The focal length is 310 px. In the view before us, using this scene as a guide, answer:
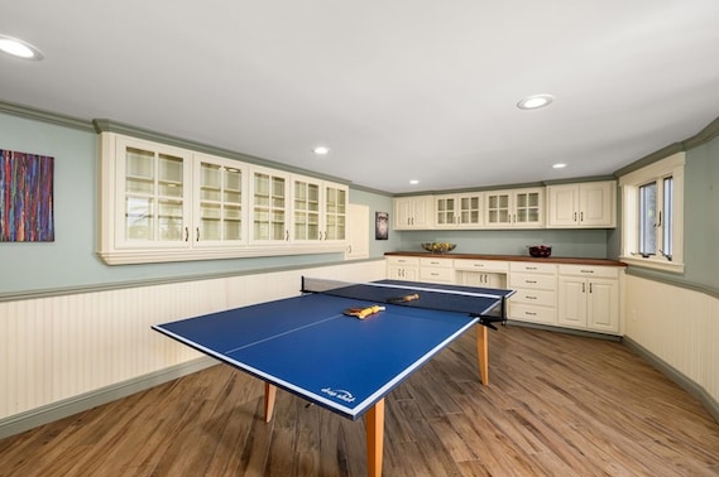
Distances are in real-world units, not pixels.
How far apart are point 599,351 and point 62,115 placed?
18.6ft

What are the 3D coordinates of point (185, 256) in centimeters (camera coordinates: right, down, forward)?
(-163, 17, 284)

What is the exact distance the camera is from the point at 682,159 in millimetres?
2975

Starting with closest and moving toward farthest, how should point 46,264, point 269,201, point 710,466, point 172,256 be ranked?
point 710,466 → point 46,264 → point 172,256 → point 269,201

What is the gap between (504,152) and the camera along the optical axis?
325 cm

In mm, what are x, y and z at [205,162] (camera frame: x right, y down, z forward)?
(-1503, -737, 2999)

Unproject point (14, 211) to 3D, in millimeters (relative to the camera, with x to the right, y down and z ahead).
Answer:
(-2315, -179, 2020)

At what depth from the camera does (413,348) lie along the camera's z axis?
154cm

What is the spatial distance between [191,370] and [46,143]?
221cm

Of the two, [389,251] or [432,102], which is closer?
[432,102]

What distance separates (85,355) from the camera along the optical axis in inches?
89.8

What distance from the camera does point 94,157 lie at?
2395 millimetres

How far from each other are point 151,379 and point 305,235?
7.42 ft

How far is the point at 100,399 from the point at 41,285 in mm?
985

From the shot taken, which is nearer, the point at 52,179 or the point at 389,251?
the point at 52,179

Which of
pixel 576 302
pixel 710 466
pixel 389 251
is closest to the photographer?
pixel 710 466

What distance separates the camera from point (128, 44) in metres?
1.41

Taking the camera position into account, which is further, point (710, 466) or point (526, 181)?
point (526, 181)

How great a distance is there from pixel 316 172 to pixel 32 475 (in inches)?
143

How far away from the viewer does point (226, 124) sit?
243cm

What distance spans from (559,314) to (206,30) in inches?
198

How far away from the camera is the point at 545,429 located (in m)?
2.16

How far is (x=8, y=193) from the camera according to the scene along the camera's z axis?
2.00 m
